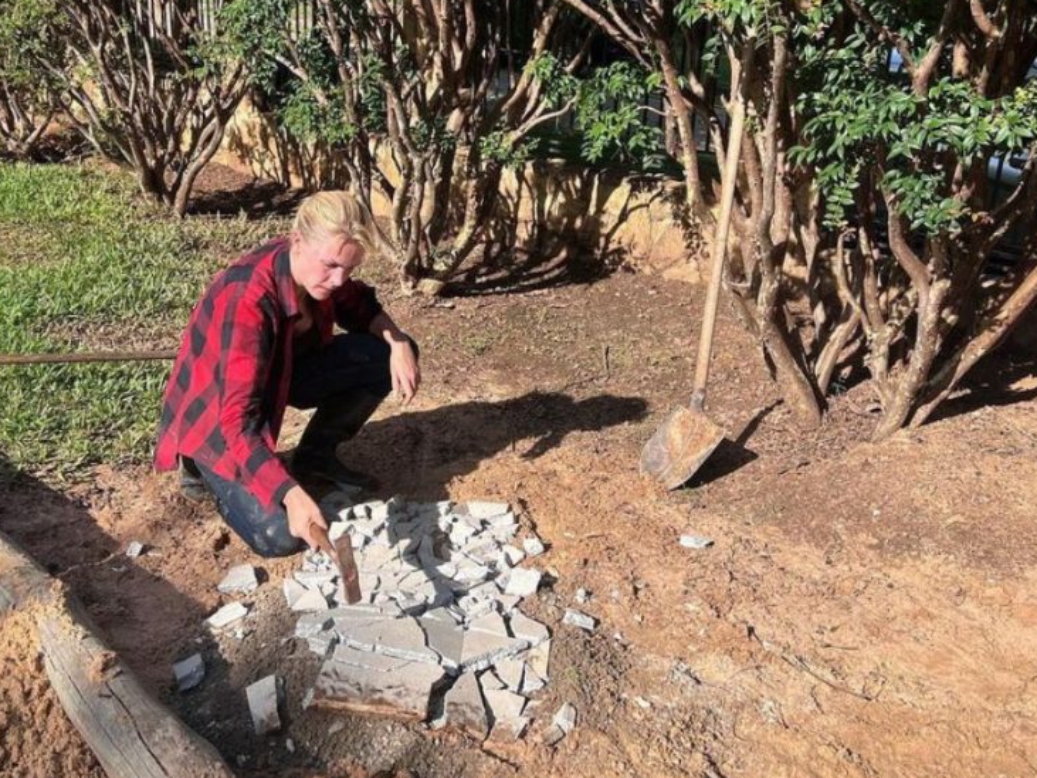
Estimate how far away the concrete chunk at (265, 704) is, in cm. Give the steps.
Edges: (261, 678), (272, 732)
True size ≈ 14.8 cm
Apparent size = sqrt((272 - 261)^2 + (732 - 678)^2) = 55 px
Focal length ≈ 1070 px
Distance from the camera = focal length * true size / apparent size = 1070 * 14.8 / 55 = 287.9 cm
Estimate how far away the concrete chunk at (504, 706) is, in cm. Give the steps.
Edges: (492, 671), (505, 741)
True size ≈ 19.1 cm
Apparent size = sqrt((505 - 492)^2 + (741 - 671)^2) = 71 px
Distance from the camera = focal length * true size / apparent size = 1070 * 19.1 / 71 = 287.8 cm
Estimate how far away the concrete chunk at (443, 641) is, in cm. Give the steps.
Edges: (418, 619), (460, 665)
True size ≈ 18.0 cm
Apparent size = sqrt((460 - 418)^2 + (665 - 619)^2) = 62 px
Distance from the camera = focal length * true size / apparent size = 1070 * 18.0 / 62 = 310.6 cm
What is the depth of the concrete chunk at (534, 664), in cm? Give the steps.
Edges: (537, 644), (534, 693)
True size ≈ 13.9 cm
Apparent size = sqrt((537 - 534)^2 + (693 - 644)^2) = 49 px
Distance from the camera = focal length * true size / apparent size = 1070 * 13.9 / 49 = 303.5 cm
